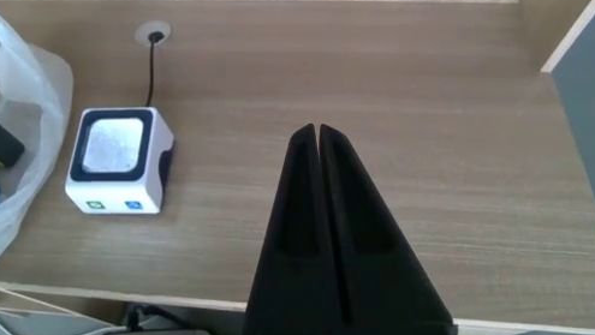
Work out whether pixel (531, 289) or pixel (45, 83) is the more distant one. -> Pixel (45, 83)
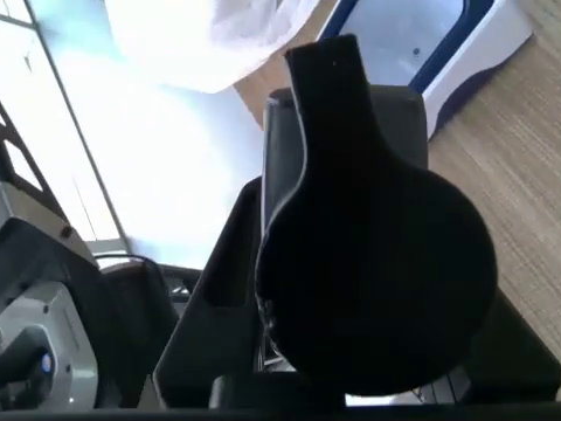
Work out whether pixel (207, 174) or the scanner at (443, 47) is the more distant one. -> Pixel (207, 174)
